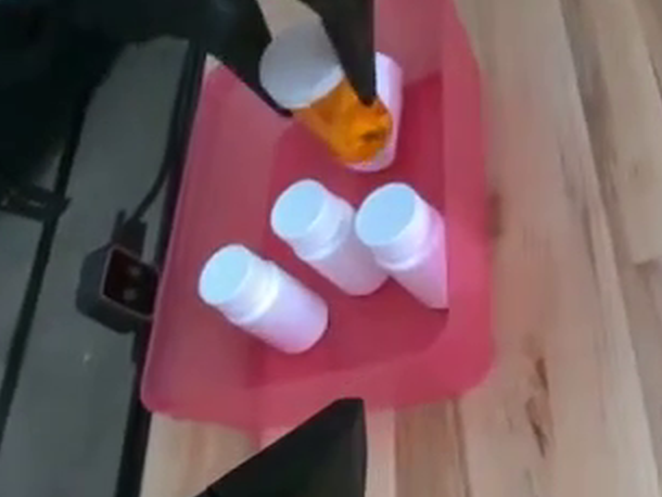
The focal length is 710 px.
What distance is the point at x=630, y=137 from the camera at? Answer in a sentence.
The depth is 37.4 centimetres.
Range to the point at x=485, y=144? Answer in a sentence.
It's roughly 43.4 centimetres from the lens.
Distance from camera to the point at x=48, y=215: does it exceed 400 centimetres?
No
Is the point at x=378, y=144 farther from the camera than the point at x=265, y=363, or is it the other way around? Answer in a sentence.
The point at x=265, y=363 is the more distant one.
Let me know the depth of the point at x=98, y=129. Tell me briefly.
261.8 centimetres.
